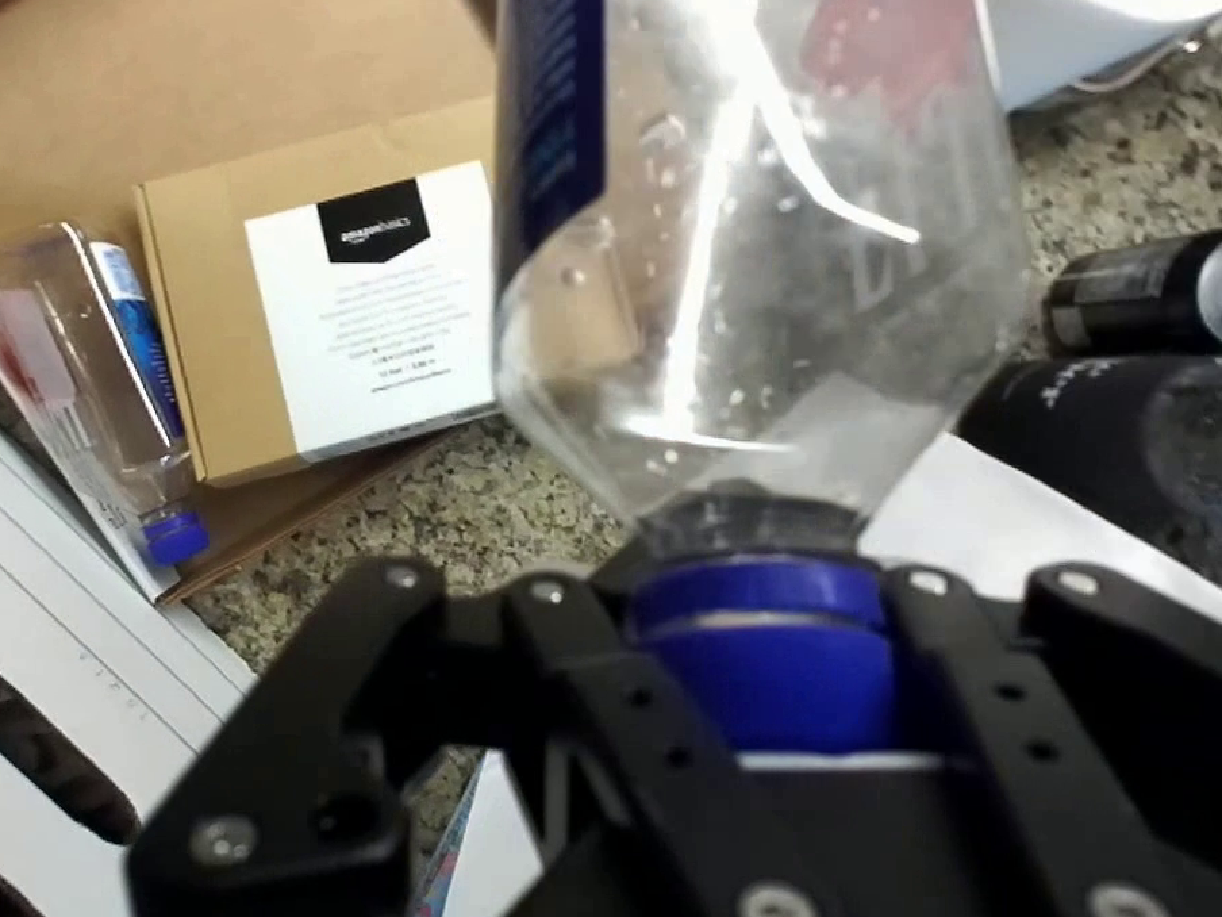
[request] To grasp the bottle at pixel (62, 286), what opening width is needed?
[reply] about 2.6 inches
[request] What's the z-distance of the bottle at pixel (62, 286) from the camera?
[reply] about 19.2 inches
[request] Along the viewing direction, how far away is the brown cardboard parcel at pixel (225, 268)?
[reply] about 20.1 inches
[request] If you measured the bottle at pixel (62, 286) with a tape, what would you get along its longest side?
[reply] about 7.1 inches
[request] Straight-line distance, the brown cardboard parcel at pixel (225, 268) to the bottle at pixel (62, 286)?
[reply] about 3.0 inches
